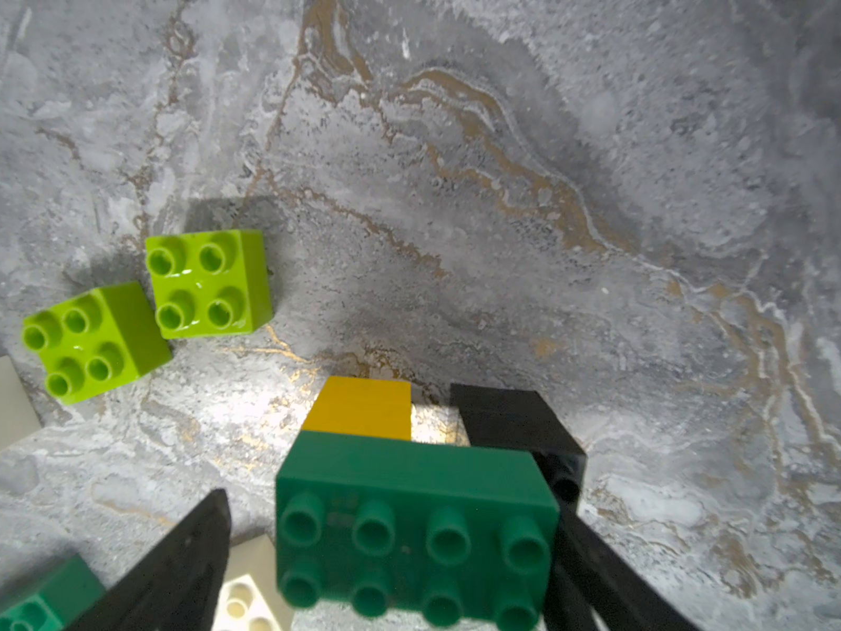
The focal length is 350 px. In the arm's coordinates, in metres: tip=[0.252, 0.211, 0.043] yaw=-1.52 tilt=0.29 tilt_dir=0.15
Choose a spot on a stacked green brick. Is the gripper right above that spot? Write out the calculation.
Stacked green brick: pixel (412, 552)
Where the gripper would land: (384, 510)
Error right in the picture ≈ 0.006 m
Error up in the picture ≈ 0.009 m (measured parallel to the ground, though from here the point appears below the landing spot)
Picture right, in the arm's axes = (cos(yaw), sin(yaw)) = (cos(-1.52), sin(-1.52)) = (0.051, -0.999)
Picture up, in the arm's axes = (-sin(yaw), cos(yaw)) = (0.999, 0.051)
Move = error right · picture right + error up · picture up = 0.006 · (0.051, -0.999) + 0.009 · (0.999, 0.051) = (0.009, -0.006) m
Goal = tip + move = (0.252, 0.211) + (0.009, -0.006) = (0.261, 0.205) m
Length of the move = √(0.009² + (-0.006)²) = 0.011 m
Lined up (within 0.02 m)? 0.011 < 0.02, so yes
